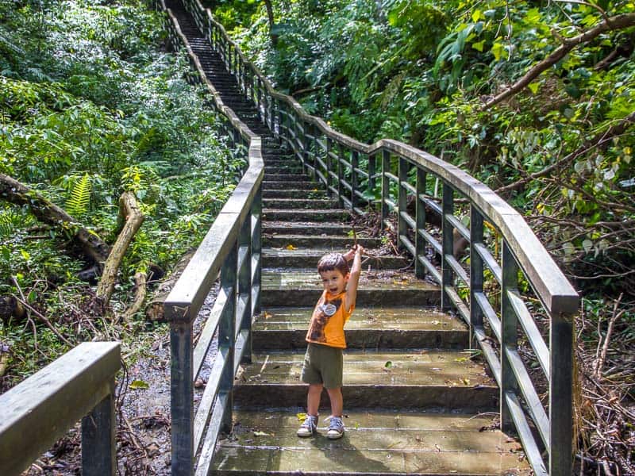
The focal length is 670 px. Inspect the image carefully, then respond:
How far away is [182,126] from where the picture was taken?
10.8 metres

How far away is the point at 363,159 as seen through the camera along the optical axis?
34.8 ft

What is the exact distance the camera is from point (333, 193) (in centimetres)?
925

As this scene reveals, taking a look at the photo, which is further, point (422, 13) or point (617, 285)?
point (422, 13)

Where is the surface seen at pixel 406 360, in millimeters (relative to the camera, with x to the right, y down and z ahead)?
(574, 789, 4332)

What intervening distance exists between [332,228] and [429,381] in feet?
11.6

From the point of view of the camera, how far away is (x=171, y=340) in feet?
7.59

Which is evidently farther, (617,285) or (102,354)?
(617,285)

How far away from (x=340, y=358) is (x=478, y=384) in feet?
3.00

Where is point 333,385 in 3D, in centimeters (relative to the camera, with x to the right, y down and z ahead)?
(8, 76, 346)

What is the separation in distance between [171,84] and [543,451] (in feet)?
34.6

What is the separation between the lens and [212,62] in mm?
20672

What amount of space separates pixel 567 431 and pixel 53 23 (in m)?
14.3

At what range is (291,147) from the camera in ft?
40.8

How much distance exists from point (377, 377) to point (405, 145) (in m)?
2.68

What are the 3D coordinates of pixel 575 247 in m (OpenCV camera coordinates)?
(1.88, 0.07, 4.91)

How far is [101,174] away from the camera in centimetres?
841

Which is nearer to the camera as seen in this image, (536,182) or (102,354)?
(102,354)

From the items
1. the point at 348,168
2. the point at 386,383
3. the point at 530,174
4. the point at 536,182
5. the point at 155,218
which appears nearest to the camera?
the point at 386,383

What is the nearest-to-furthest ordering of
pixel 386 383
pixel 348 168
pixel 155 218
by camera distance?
pixel 386 383 → pixel 155 218 → pixel 348 168

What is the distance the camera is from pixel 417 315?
496cm

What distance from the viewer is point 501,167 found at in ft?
25.5

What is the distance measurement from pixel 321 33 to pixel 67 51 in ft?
17.1
